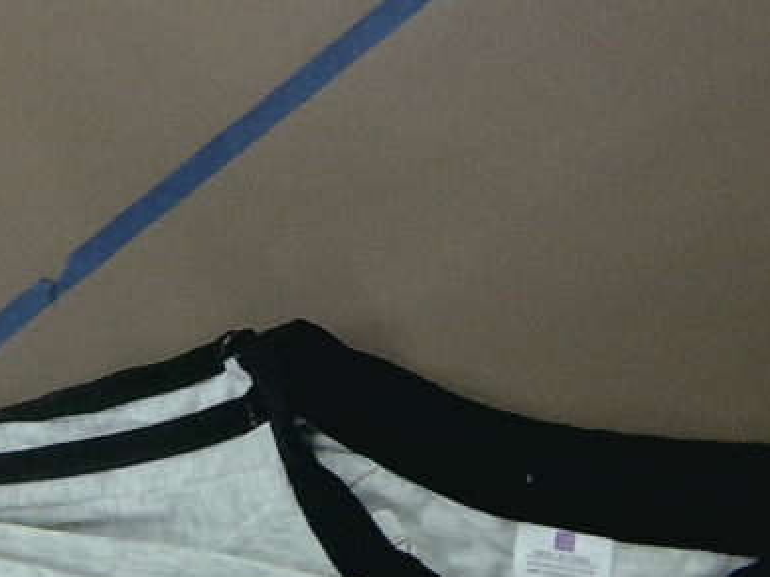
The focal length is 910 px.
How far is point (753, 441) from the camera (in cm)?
24.0
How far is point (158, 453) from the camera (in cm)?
29.0
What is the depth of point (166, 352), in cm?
29.6
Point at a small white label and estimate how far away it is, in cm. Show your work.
Pixel: (563, 558)
Opposite edges: (513, 564), (611, 576)
Span in pixels = sqrt((611 - 513)^2 + (576 - 564)^2) = 99 px
Actual span ≈ 2.6 cm
Distance = focal length * actual span / span in pixels = 910 * 2.6 / 99 = 23.9 cm
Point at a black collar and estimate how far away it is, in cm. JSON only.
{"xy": [536, 461], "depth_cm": 25.6}
